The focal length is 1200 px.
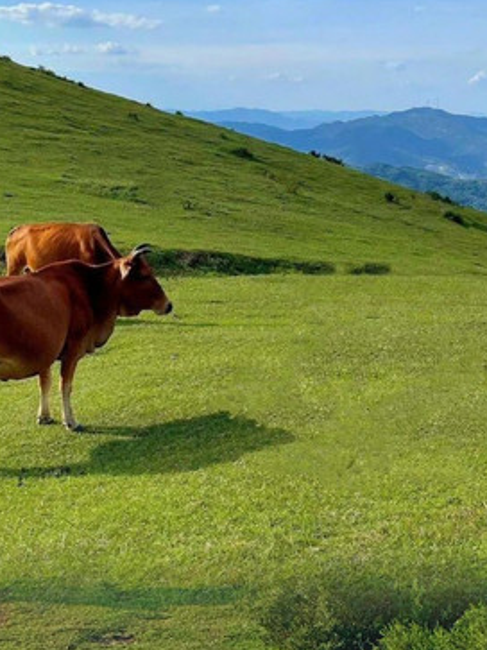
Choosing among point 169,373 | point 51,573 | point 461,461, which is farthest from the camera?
point 169,373

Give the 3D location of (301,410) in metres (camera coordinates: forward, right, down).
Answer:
(16.58, 0.80, 1.19)

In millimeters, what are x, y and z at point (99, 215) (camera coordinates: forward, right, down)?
(39339, -4692, -3513)

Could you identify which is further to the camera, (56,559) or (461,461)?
(461,461)

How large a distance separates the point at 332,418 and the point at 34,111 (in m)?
50.8

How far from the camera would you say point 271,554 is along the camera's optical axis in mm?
11428

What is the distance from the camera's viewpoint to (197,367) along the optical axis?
19.3m

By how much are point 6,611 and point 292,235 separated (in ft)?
107

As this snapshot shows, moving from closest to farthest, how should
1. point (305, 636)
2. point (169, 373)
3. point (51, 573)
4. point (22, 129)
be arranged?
point (305, 636), point (51, 573), point (169, 373), point (22, 129)

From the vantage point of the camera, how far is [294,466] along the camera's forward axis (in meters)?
14.2

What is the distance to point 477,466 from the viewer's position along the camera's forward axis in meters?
13.7

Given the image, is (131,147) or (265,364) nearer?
(265,364)

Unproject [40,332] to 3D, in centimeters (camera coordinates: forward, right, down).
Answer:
(1626, -276, 10)

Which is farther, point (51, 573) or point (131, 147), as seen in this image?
point (131, 147)

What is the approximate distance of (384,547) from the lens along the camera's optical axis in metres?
11.4

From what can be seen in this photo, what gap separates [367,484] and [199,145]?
52686 millimetres

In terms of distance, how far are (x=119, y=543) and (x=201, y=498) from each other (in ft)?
4.79

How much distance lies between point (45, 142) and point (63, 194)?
13.1 meters

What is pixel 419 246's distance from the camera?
47.1 m

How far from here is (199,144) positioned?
215ft

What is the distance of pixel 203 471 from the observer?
46.6ft

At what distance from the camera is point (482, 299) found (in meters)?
28.8

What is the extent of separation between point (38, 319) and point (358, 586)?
7.54m
